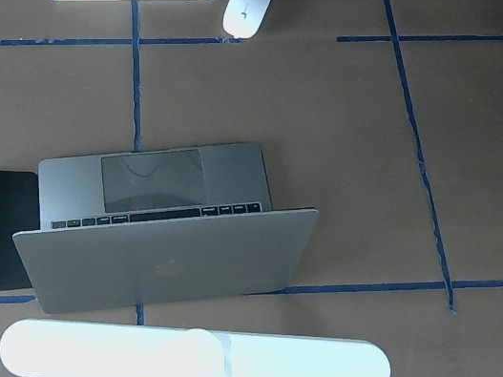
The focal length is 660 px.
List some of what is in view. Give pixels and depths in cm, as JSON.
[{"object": "grey laptop", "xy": [114, 232], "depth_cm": 65.0}]
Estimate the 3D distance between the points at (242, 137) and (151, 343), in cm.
51.9
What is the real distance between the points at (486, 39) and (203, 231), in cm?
65.0
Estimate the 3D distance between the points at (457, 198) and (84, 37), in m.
0.592
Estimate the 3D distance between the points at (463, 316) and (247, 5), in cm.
54.4
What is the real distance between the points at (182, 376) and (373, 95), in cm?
65.4
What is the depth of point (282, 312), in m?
0.837
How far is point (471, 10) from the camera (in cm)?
105.5
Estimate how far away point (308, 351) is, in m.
0.468
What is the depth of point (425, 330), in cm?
83.8
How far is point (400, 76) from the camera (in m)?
0.994
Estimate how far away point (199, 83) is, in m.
0.968
